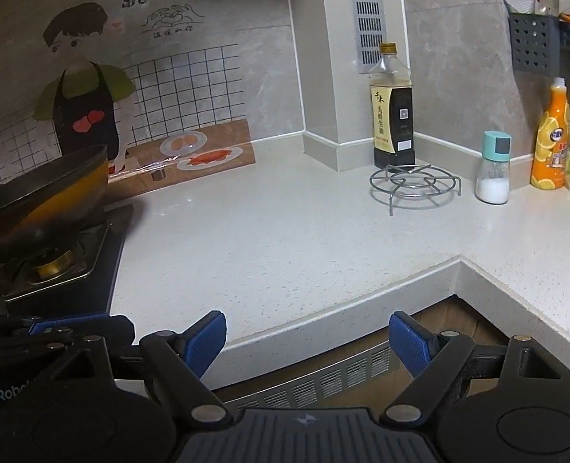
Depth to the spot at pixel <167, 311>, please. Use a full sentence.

Seen from the camera, the spot at pixel <167, 311> lies at a depth of 36.3 centimeters.

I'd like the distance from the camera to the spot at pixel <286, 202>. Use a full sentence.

The camera is separated from the spot at pixel <286, 202> by 58.6 centimeters.

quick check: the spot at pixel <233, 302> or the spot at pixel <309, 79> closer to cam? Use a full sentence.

Of the spot at pixel <233, 302> and the spot at pixel <309, 79>, nearest the camera position is the spot at pixel <233, 302>.

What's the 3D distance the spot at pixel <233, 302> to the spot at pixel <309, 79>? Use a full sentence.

Taking depth into account, the spot at pixel <233, 302> and the spot at pixel <309, 79> are 57.8 centimeters apart.

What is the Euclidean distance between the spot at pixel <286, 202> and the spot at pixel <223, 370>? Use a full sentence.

The direct distance between the spot at pixel <286, 202> and the spot at pixel <223, 370> works out to 33.9 centimeters.

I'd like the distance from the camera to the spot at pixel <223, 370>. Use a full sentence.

The distance from the camera to the spot at pixel <223, 370> comes out to 31.4 centimeters.

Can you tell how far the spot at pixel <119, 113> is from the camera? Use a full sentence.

The spot at pixel <119, 113> has a depth from the camera of 68.1 centimeters.

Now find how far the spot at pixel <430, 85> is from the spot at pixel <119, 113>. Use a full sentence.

Taking depth into account, the spot at pixel <119, 113> and the spot at pixel <430, 85> are 70.5 centimeters apart.

